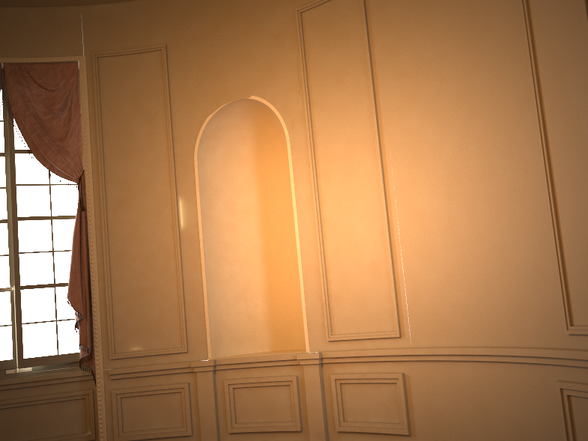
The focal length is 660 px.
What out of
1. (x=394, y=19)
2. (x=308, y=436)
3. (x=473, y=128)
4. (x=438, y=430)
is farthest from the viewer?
(x=308, y=436)

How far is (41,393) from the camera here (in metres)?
6.09

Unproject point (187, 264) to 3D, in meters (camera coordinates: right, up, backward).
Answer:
(-0.94, -0.39, -5.97)

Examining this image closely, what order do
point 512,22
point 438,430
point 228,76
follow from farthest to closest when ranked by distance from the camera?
point 228,76 > point 438,430 > point 512,22

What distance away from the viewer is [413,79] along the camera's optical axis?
15.8ft

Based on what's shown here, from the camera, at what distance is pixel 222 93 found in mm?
6032

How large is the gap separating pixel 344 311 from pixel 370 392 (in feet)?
2.15

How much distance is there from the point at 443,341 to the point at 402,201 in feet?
3.47

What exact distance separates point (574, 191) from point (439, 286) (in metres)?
1.39

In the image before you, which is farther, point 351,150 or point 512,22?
point 351,150

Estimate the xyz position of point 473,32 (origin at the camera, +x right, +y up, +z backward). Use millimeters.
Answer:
(1176, 1231, -4292)

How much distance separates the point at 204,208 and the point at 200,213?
0.08 metres

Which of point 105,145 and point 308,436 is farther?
point 105,145

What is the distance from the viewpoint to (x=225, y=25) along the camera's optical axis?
6083 mm

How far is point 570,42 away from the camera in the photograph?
343 cm

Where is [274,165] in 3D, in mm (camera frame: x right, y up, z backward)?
(-180, 512, -6254)

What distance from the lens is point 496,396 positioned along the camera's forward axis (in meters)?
4.17

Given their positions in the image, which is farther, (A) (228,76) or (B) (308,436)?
(A) (228,76)

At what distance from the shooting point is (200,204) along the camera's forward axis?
19.7 ft

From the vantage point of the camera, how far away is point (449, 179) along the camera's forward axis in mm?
4522

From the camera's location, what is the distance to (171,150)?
6106 mm

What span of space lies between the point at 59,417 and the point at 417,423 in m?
3.29

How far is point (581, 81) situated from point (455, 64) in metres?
1.22
